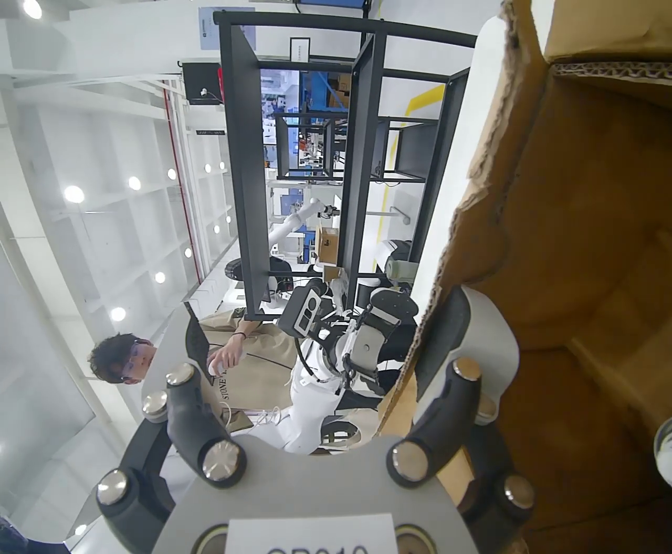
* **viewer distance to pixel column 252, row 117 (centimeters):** 69.0
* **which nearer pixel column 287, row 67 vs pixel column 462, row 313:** pixel column 462, row 313
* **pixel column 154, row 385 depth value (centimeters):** 8.1
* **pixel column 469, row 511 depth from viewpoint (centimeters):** 6.5
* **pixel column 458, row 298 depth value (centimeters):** 9.4
